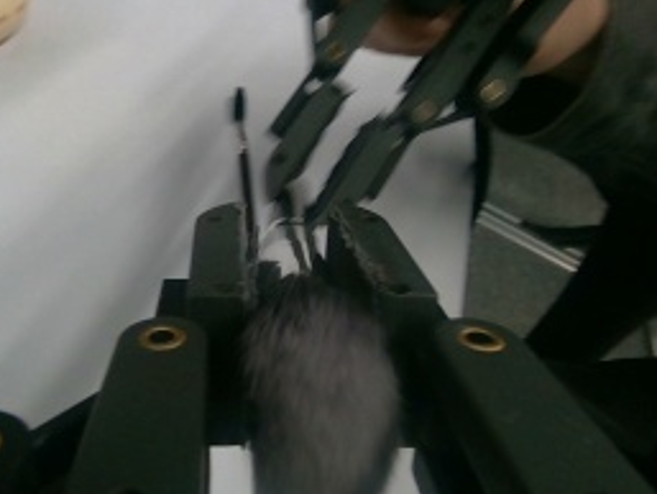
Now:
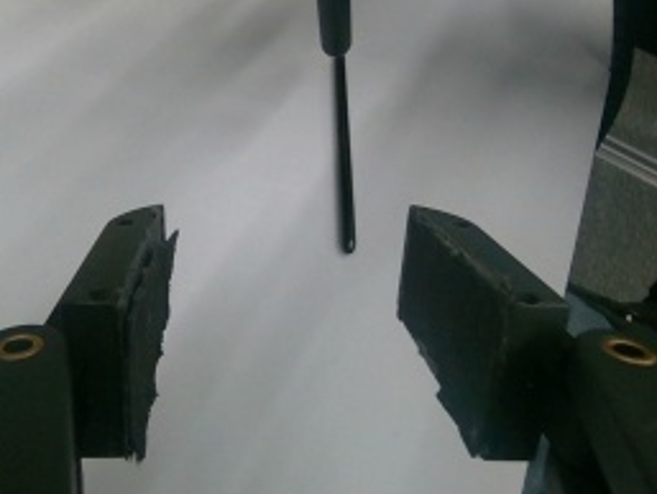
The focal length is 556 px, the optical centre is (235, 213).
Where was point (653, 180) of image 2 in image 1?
[513, 237]
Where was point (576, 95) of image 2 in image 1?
[451, 185]
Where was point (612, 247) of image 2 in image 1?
[485, 298]
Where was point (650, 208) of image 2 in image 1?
[513, 262]
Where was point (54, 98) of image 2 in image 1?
out of view
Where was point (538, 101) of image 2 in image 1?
[420, 191]
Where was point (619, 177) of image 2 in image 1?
[487, 235]
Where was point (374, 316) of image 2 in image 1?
hidden
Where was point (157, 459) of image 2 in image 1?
out of view
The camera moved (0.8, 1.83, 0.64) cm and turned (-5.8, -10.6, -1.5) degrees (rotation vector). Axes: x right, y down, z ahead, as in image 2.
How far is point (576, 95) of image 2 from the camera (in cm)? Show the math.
In image 1: (451, 185)
Lens distortion: small
With the camera's turn undone = (451, 185) rotated by (5.8, 10.6, 1.5) degrees = (585, 130)
Disparity in y = 130 − 95 = 35 px
Pixels from centre = 130 − 213 = -83 px
Depth = (focal length × move down − pixels from centre × move ahead) / disparity = (556 × 1.83 − (-83) × 0.64) / 35 = (1017.48 − (-53.12)) / 35 = 1070.6 / 35 = 30.6 cm
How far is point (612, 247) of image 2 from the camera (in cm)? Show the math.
In image 1: (485, 298)
Lens distortion: small
With the camera's turn undone = (485, 298) rotated by (5.8, 10.6, 1.5) degrees = (616, 256)
Disparity in y = 256 − 247 = 9 px, too small to triangulate
Estimated depth ≈ 105.5 cm
